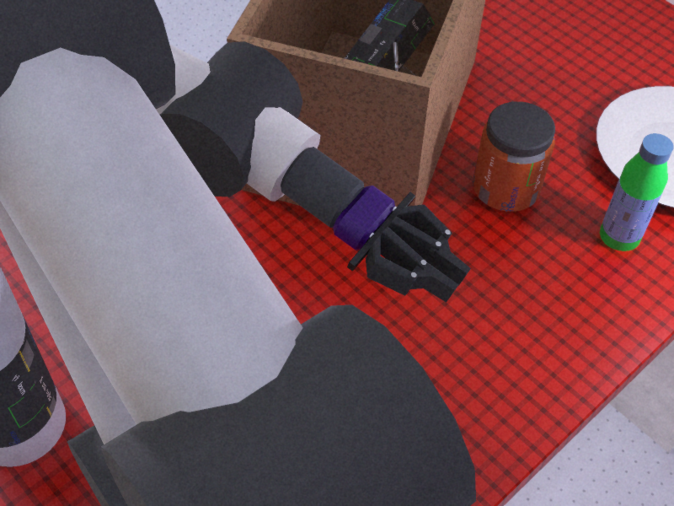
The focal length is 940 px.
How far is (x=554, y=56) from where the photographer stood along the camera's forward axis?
1.21 metres

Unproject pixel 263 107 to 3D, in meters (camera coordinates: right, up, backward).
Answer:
(-0.059, 0.116, -0.749)

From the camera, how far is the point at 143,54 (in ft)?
1.45

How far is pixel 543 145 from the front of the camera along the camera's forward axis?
97.8 centimetres

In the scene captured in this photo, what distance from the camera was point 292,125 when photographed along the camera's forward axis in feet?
2.46

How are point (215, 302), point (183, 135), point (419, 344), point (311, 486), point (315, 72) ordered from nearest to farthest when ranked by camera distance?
point (311, 486)
point (215, 302)
point (183, 135)
point (315, 72)
point (419, 344)

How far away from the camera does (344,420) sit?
0.36 metres

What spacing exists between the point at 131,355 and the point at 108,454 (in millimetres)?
41

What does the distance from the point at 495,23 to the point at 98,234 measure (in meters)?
0.96

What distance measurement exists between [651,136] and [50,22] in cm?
67.6

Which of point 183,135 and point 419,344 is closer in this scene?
point 183,135

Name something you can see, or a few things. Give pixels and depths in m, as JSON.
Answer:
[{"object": "jar", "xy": [514, 156], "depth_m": 0.987}]

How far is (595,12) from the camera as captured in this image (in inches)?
49.93

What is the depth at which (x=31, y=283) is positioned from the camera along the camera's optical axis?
1.725 feet

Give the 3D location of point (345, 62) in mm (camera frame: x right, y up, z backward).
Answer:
(7, 177, -877)

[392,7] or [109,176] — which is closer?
[109,176]

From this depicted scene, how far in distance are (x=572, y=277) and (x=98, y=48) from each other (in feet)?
2.26

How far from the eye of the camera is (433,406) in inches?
14.78
